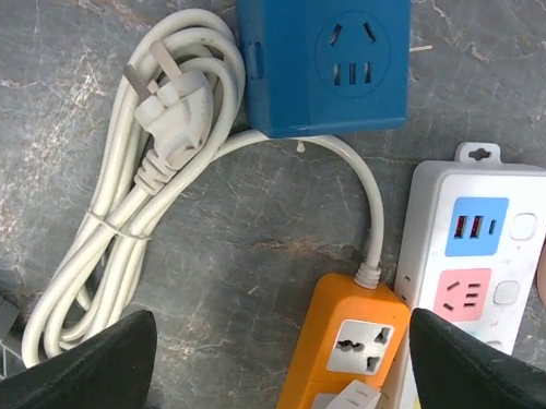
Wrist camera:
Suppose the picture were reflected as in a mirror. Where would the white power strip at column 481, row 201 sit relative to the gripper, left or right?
Left
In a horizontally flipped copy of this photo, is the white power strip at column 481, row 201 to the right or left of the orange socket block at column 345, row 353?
Left
